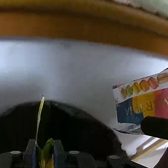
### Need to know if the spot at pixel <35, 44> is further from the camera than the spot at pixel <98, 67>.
no

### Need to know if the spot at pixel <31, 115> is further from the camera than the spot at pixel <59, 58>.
yes

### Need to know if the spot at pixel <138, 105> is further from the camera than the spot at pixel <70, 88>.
no

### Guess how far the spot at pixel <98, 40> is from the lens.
252 millimeters

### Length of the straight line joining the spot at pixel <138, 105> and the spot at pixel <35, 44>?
163 millimeters

